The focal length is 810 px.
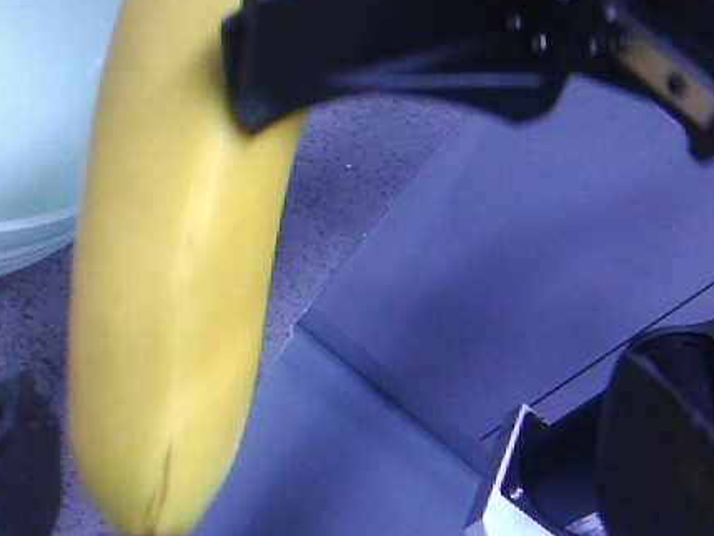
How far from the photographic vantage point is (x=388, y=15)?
0.483 feet

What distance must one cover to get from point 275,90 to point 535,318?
1.119 metres

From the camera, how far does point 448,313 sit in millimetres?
1294

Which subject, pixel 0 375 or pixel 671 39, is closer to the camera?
pixel 671 39

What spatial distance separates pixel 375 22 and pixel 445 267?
1.101 m

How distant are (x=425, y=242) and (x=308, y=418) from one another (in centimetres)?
39.4

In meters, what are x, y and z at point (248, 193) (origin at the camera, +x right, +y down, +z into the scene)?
(-0.022, -0.015, 0.162)

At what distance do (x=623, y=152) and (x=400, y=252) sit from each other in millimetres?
383

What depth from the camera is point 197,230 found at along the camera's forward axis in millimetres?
158

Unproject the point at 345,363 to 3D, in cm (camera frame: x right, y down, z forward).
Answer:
(-2.1, 17.6, 149.8)

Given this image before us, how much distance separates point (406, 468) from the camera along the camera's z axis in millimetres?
1453

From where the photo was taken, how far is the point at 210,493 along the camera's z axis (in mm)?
177

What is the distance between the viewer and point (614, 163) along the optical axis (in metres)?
1.015

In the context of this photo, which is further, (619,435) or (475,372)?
(475,372)

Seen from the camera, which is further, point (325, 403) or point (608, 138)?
point (325, 403)

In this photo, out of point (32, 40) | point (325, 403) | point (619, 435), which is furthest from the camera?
point (325, 403)

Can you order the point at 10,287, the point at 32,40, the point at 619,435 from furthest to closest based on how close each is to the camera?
1. the point at 32,40
2. the point at 10,287
3. the point at 619,435

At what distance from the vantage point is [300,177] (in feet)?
1.594

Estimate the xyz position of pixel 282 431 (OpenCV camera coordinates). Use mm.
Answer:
(-125, 274, 1365)

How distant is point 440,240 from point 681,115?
1.054 meters

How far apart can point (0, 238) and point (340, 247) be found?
0.230 m

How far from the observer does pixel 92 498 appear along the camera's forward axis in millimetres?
175

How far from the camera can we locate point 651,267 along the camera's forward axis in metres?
1.085
